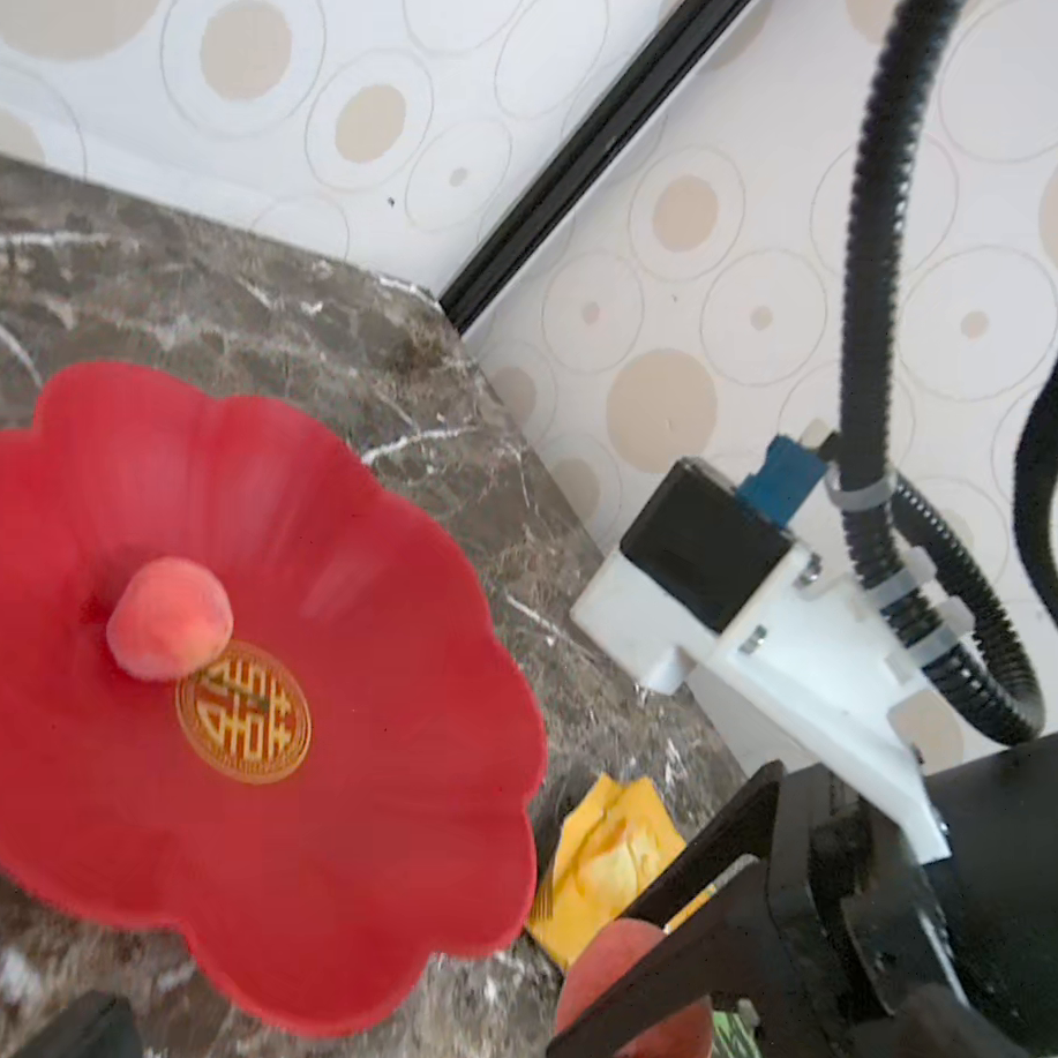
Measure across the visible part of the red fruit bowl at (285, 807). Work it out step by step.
Actual size: about 22.6 cm
Opposite edges: (42, 394), (399, 1003)
Apparent size = sqrt((399 - 42)^2 + (1003 - 394)^2) = 706 px
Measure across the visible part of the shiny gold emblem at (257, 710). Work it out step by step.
Actual size: about 5.3 cm
Opposite edges: (199, 754), (296, 682)
Apparent size = sqrt((296 - 199)^2 + (754 - 682)^2) = 121 px
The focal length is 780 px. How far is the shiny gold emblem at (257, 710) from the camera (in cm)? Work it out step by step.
Depth = focal length * actual size / apparent size = 780 * 5.3 / 121 = 34.2 cm
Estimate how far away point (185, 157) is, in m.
0.495
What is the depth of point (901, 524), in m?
0.190
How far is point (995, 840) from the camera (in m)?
0.158
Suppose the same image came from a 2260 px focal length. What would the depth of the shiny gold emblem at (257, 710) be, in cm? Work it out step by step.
Depth = focal length * actual size / apparent size = 2260 * 5.3 / 121 = 99.0 cm
